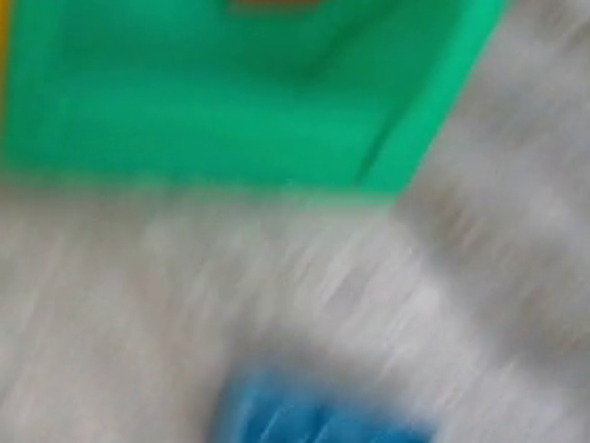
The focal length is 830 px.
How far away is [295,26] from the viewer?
284mm

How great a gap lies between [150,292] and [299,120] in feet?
0.229

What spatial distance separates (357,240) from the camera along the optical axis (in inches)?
11.22

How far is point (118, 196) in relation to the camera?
0.833ft

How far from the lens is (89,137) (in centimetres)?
21.2

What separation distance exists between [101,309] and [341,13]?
0.121m

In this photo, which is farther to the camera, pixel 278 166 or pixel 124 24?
pixel 124 24

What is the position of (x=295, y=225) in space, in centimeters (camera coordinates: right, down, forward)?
(-0.1, 0.2, 27.6)

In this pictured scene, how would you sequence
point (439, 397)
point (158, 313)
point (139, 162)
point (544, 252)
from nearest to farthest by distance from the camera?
point (139, 162) → point (158, 313) → point (439, 397) → point (544, 252)

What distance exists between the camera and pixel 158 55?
0.867 ft

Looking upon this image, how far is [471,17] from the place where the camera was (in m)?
0.225

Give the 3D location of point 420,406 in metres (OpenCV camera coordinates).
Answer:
(0.042, 0.063, 0.283)

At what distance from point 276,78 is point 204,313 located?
0.081 meters

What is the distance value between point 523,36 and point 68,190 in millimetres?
181

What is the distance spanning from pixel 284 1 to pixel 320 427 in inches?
5.42

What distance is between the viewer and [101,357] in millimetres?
242

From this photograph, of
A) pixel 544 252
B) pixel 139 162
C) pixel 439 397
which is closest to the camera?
pixel 139 162

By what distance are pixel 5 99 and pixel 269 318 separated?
4.37 inches

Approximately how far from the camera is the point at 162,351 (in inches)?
9.85

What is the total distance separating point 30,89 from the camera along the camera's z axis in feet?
0.650

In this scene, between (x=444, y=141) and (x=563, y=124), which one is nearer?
(x=444, y=141)

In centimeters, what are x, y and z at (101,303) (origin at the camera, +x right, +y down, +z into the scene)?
(-5.9, 2.5, 24.5)
